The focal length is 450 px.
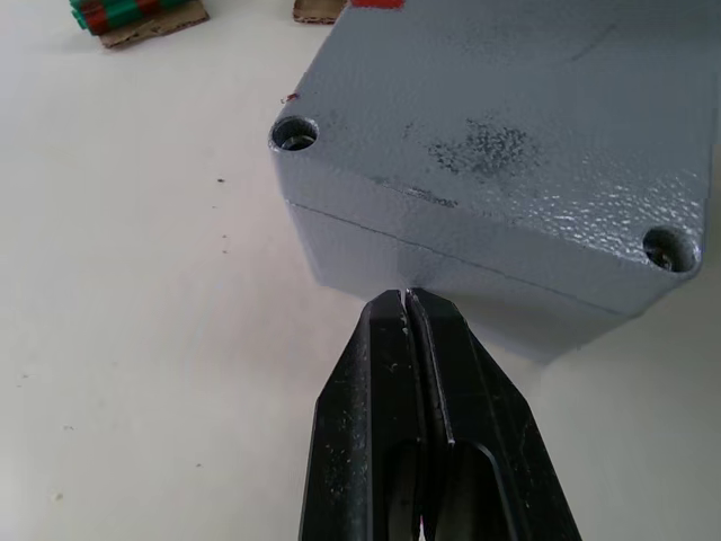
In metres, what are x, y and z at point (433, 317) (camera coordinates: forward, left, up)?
(0.083, -0.013, -0.009)

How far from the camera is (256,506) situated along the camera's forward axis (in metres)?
0.104

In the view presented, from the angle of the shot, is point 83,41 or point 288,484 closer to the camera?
point 288,484

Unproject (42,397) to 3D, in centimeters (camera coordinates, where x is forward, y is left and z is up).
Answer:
(11.5, 8.4, -3.4)

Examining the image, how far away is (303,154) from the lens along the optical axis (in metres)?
0.074

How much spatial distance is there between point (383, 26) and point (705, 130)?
6.1 centimetres

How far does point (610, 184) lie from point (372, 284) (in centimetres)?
5.7

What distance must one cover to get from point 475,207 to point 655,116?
0.038 meters

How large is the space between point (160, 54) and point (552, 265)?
16.8 centimetres

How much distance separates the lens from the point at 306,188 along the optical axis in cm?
8.2

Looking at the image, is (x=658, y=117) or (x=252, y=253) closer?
(x=658, y=117)

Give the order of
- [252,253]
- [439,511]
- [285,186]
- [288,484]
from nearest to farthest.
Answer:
[439,511] → [285,186] → [288,484] → [252,253]

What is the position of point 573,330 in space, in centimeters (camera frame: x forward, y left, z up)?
(8.9, -4.3, -1.2)

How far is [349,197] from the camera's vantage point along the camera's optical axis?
80 mm

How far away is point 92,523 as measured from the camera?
0.103 meters

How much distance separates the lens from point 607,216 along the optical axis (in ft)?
0.226

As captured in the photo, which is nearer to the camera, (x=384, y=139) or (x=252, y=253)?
(x=384, y=139)

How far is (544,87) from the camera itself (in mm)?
81

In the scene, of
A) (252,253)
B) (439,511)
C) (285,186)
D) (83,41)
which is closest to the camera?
(439,511)

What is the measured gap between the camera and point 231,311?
12.4 centimetres

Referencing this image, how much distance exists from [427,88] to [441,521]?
0.072m

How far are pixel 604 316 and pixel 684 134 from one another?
3.4 cm

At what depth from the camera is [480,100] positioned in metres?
0.080
